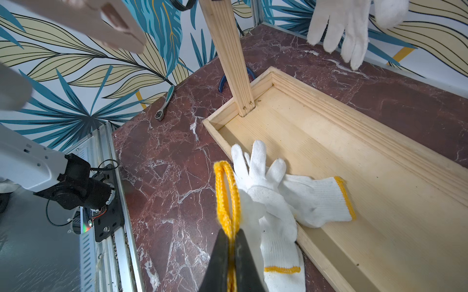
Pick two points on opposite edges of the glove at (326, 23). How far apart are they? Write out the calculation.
Physical span ≈ 5.3 cm
Endpoints: (311, 20), (344, 27)
Span in the image = √((344 − 311)² + (27 − 20)²) = 34 px
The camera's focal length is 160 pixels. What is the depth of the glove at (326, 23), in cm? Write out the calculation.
Depth = focal length × physical span ÷ span in the image = 160 × 5.3 ÷ 34 = 24.9 cm
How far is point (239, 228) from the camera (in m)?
0.09
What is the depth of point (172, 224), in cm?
36.6
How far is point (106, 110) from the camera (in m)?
0.61
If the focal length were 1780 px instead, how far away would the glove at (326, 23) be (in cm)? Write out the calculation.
Depth = focal length × physical span ÷ span in the image = 1780 × 5.3 ÷ 34 = 277.5 cm
